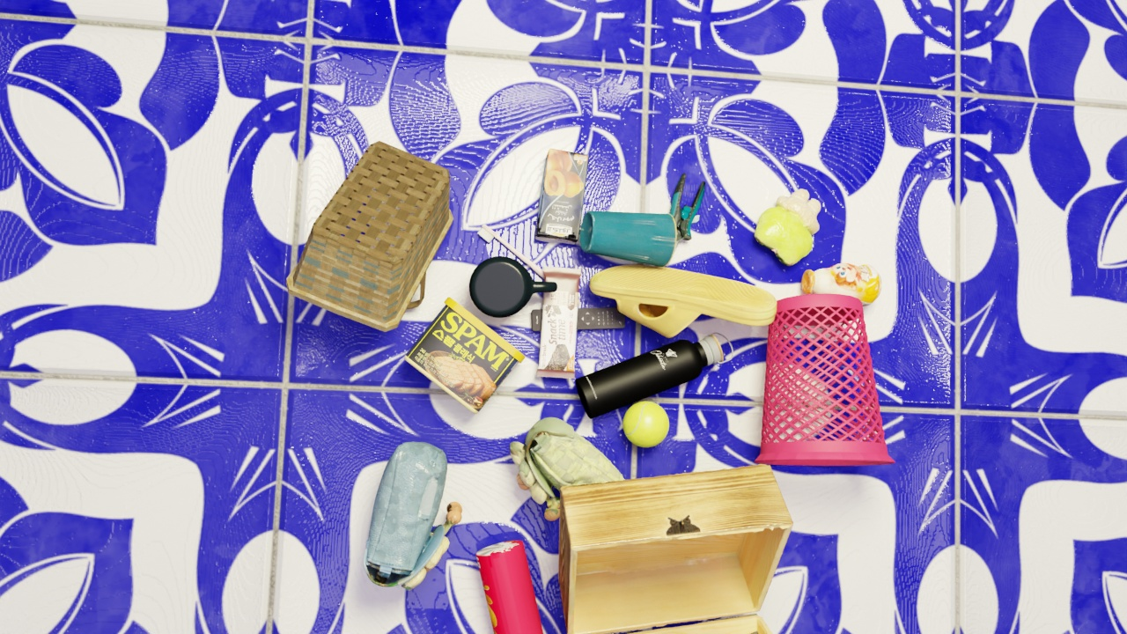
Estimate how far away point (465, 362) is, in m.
1.089
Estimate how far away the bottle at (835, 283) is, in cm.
119.7
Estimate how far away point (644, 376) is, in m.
1.129
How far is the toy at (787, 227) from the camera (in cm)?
120.7
